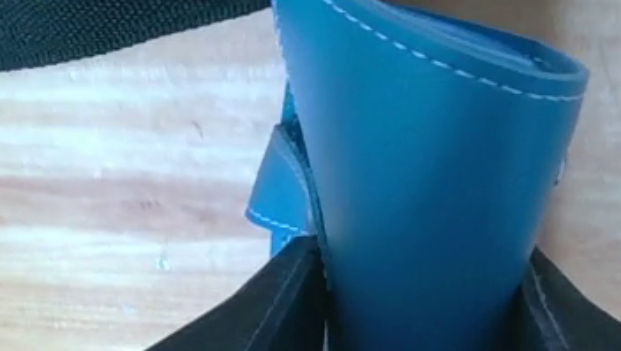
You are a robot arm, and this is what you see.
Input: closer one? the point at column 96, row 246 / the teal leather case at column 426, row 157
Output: Closer: the teal leather case at column 426, row 157
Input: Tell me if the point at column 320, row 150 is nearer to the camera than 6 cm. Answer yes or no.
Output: no
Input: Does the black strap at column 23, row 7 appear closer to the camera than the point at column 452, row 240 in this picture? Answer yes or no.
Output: no
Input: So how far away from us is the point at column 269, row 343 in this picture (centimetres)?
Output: Roughly 9.6 cm.
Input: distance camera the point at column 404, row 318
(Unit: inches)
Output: The camera is 4.6 in from the point at column 404, row 318.
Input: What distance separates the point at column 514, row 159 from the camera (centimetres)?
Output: Approximately 10.4 cm.
